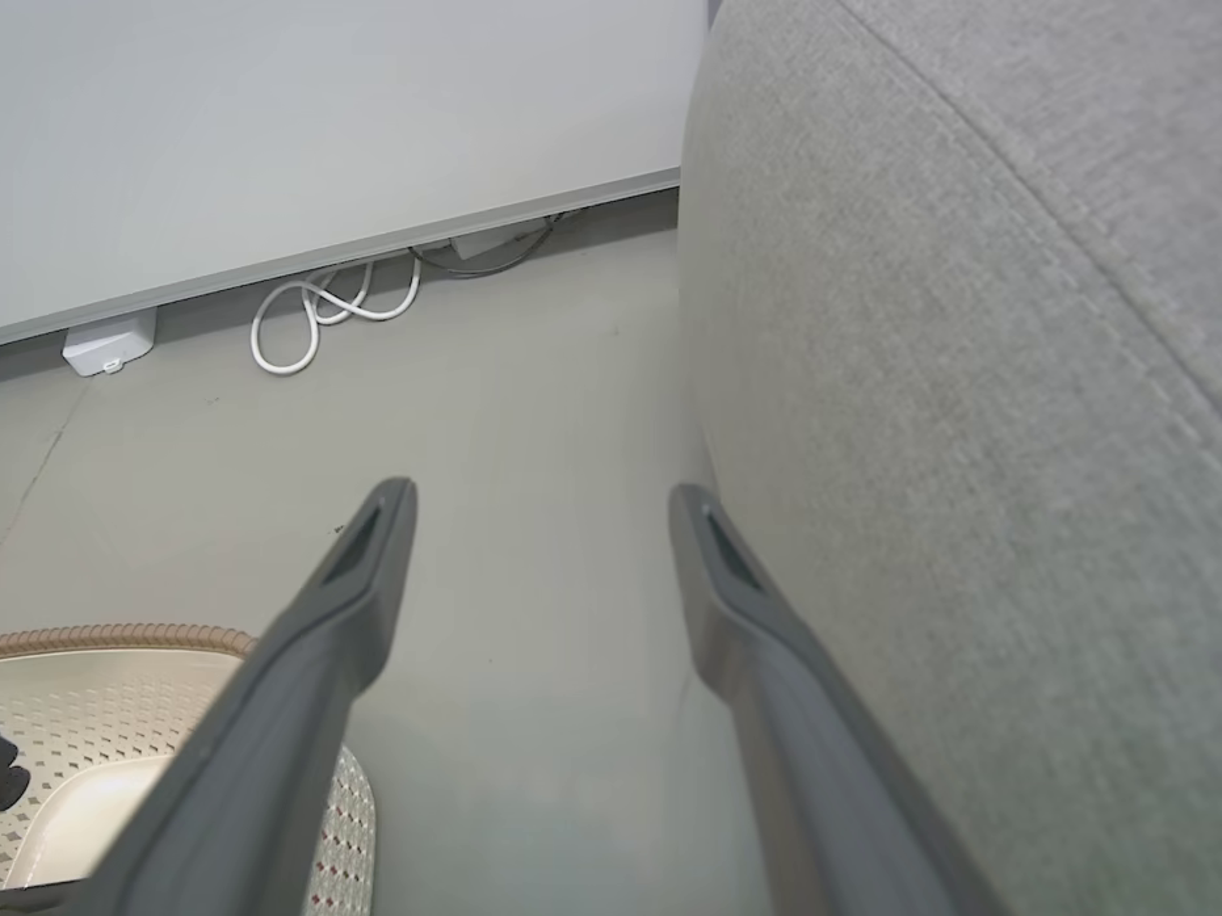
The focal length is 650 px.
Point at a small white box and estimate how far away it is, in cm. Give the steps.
Location: (106, 343)
Opposite edges: (65, 357), (154, 334)
Span in the image = √((154 - 65)² + (357 - 334)²) = 92 px
True span ≈ 9.8 cm
Distance from the camera = focal length × true span / span in the image = 650 × 9.8 / 92 = 69.2 cm
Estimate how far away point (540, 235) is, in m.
0.727
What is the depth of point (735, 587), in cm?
8.2
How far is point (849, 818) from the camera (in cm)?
5.7
